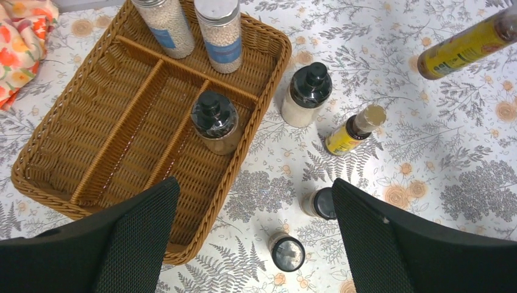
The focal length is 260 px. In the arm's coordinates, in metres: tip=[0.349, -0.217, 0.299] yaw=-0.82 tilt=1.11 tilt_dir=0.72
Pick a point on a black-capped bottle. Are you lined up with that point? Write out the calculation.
Black-capped bottle: pixel (215, 121)
Where the gripper would land if lowered straight down: (248, 202)
Offset right in the image: about -0.045 m
Offset up in the image: about 0.097 m
Image right, in the arm's axes = (cos(yaw), sin(yaw)) = (cos(-0.82), sin(-0.82)) = (0.682, -0.731)
Image up, in the arm's axes = (-sin(yaw), cos(yaw)) = (0.731, 0.682)
Move = offset right * image right + offset up * image up = -0.045 * (0.682, -0.731) + 0.097 * (0.731, 0.682) = (0.040, 0.099) m
Target = tip + move = (0.349, -0.217) + (0.040, 0.099) = (0.389, -0.118) m
Distance to move = sqrt(0.040^2 + 0.099^2) = 0.107 m
Lined up (within 0.02 m)? 0.107 >= 0.02, so no
